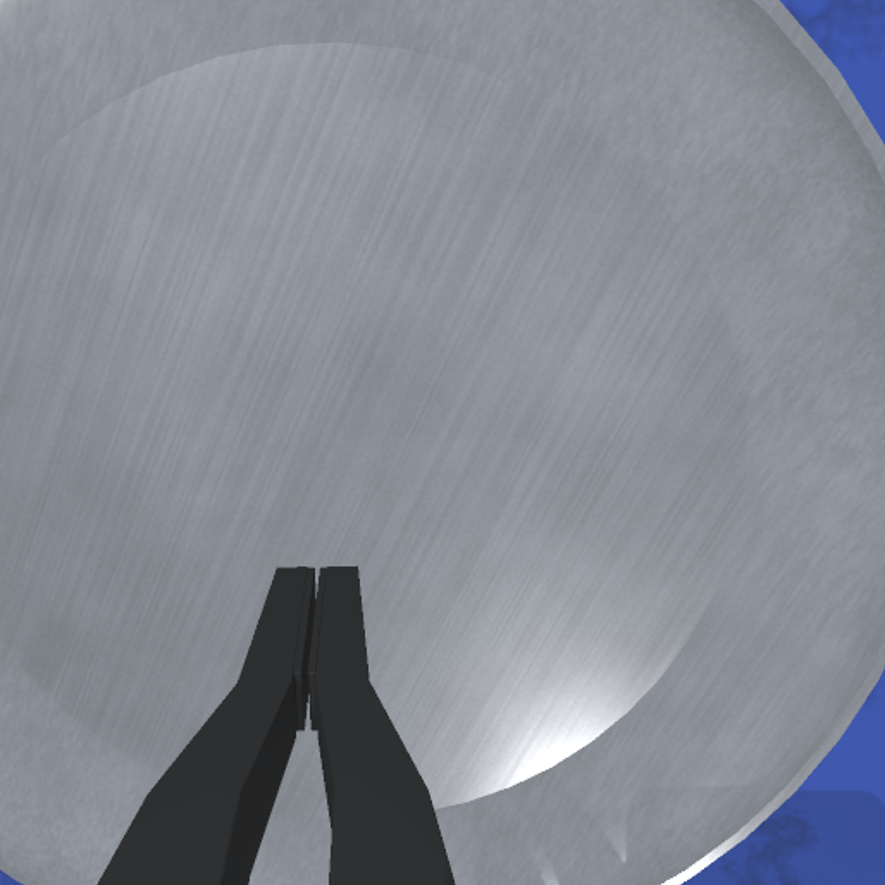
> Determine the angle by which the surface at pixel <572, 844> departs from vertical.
Approximately 62 deg.
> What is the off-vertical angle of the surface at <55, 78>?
Approximately 69 deg.
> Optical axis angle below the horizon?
Approximately 73 deg.
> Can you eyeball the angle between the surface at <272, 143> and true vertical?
Approximately 90 deg.
